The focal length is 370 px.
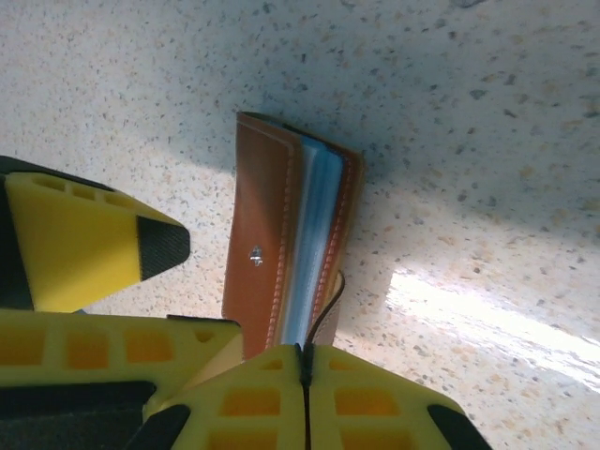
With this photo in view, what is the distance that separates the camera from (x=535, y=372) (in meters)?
0.129

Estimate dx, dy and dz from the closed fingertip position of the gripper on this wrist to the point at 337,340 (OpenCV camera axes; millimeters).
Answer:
(16, 20, 86)

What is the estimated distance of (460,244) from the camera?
13.4 centimetres

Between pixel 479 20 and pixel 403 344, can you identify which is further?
pixel 403 344

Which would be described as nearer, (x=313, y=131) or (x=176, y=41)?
(x=313, y=131)

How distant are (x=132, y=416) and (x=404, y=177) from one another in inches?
4.59

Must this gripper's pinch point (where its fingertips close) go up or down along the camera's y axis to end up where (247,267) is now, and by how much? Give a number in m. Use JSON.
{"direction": "up", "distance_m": 0.018}

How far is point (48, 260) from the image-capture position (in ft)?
0.425

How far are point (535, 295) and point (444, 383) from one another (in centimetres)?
5.4

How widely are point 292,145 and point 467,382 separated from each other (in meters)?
0.116

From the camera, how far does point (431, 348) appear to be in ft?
0.495

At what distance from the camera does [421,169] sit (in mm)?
136

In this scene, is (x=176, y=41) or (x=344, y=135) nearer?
(x=344, y=135)

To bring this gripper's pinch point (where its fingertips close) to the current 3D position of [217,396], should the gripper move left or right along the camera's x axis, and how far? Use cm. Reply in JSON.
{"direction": "left", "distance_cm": 1.6}

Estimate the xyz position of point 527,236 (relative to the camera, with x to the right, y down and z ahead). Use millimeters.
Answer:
(75, 3, 121)

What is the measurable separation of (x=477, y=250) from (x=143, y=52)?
208 mm

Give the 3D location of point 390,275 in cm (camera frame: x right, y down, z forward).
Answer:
(3.7, 1.9, 15.4)

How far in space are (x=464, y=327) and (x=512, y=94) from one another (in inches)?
3.34

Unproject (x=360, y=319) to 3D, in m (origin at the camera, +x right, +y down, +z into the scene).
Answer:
(0.027, 0.041, 0.168)

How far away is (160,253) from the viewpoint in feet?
0.485

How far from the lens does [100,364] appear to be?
6.5 cm

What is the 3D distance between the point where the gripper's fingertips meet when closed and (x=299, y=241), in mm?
42

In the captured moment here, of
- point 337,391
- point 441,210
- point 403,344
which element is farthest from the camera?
point 403,344

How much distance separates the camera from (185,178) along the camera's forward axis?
21.8cm

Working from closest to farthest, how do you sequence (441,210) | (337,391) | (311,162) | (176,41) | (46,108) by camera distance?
(337,391), (311,162), (441,210), (176,41), (46,108)

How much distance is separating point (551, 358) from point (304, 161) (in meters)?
0.109

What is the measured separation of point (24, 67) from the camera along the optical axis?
30.9 cm
